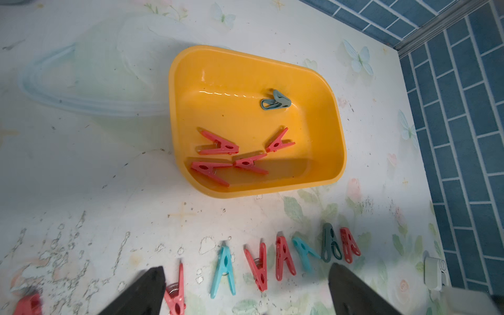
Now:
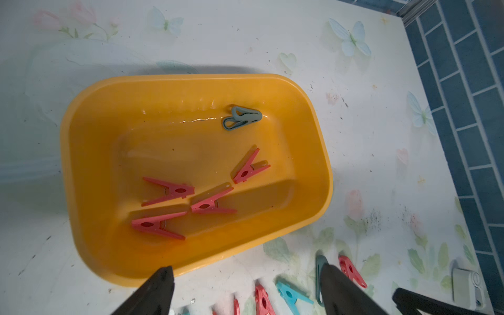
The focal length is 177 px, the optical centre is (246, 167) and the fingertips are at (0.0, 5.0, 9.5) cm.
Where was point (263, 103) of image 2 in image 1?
[295, 93]
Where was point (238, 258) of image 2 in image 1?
[264, 212]
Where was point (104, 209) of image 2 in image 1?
[180, 147]
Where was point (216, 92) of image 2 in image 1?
[265, 75]
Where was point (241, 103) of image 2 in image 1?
[278, 89]
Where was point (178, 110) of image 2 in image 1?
[231, 84]
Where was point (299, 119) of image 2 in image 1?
[322, 109]
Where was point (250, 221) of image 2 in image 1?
[277, 183]
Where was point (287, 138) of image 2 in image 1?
[308, 125]
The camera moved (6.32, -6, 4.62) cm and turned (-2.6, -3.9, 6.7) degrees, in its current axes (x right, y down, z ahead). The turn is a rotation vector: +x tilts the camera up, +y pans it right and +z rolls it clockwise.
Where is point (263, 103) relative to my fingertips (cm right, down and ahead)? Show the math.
Match in image 1: (295, 93)
Lens distortion: small
With the camera's turn undone = (295, 93) rotated by (2.6, 3.9, -6.7) degrees = (299, 76)
Disparity in x = 299 − 263 = 36 px
Pixels from centre = 299 − 246 = 53 px
Depth = (focal length × move right − pixels from centre × move ahead) / disparity = (177 × 6.32 − 53 × 4.62) / 36 = (1118.64 − 244.86) / 36 = 873.78 / 36 = 24.3 cm
Right of the camera ≈ 2.4 cm
Down from the camera ≈ -8.3 cm
From the fingertips = (right, down, depth) − fingertips = (2.4, -8.3, 24.3) − (0.0, 5.0, 9.5) = (2.4, -13.3, 14.8) cm
Would the fingertips close on that exact spot? no
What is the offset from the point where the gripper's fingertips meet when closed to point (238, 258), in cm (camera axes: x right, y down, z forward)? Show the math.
Match in image 1: (264, 212)
Lens distortion: small
With the camera's turn undone = (264, 212) rotated by (2.6, 3.9, -6.7) degrees = (281, 201)
Disparity in y = 201 − 258 = -57 px
Pixels from centre = 201 − 167 = 34 px
Depth = (focal length × move down − pixels from centre × move ahead) / disparity = (177 × (-6) − 34 × 4.62) / (-57) = (-1062 − 157.08) / (-57) = -1219.08 / (-57) = 21.4 cm
Right of the camera ≈ -1.0 cm
Down from the camera ≈ 10.3 cm
From the fingertips = (right, down, depth) − fingertips = (-1.0, 10.3, 21.4) − (0.0, 5.0, 9.5) = (-1.0, 5.3, 11.9) cm
Would the fingertips close on that exact spot? no
